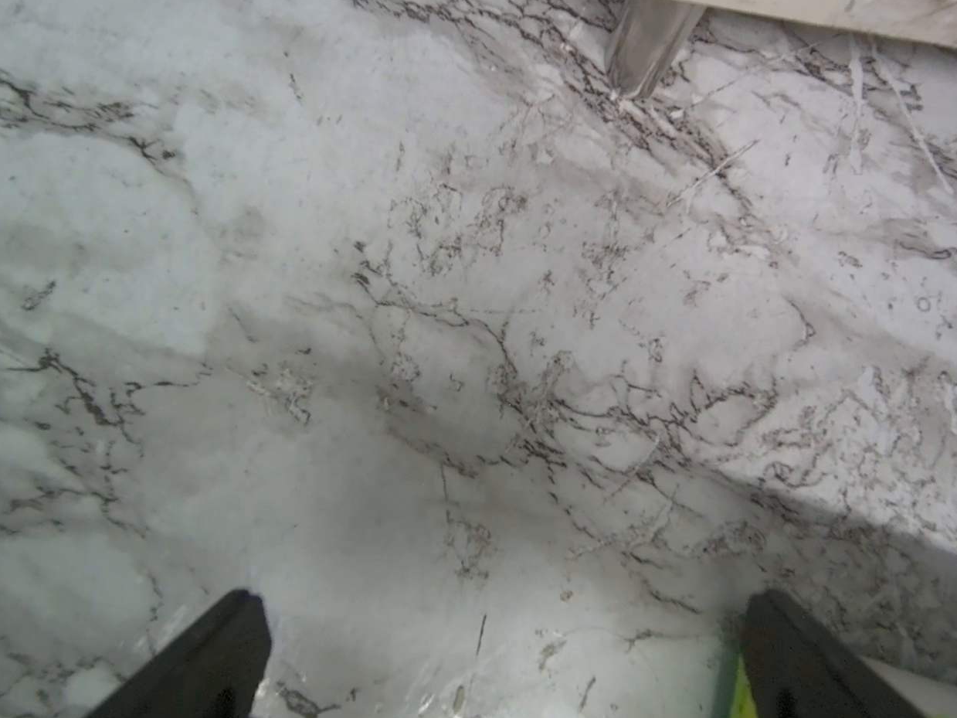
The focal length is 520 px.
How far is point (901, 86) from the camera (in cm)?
20.2
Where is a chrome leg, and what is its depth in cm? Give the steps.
Location: (657, 20)
Opposite edges: (614, 31), (674, 55)
Apparent size = √((674 - 614)² + (55 - 31)²) = 65 px
True size ≈ 2.1 cm
Depth = focal length × true size / apparent size = 520 × 2.1 / 65 = 16.8 cm
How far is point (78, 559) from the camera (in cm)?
13.8
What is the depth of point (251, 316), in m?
0.15
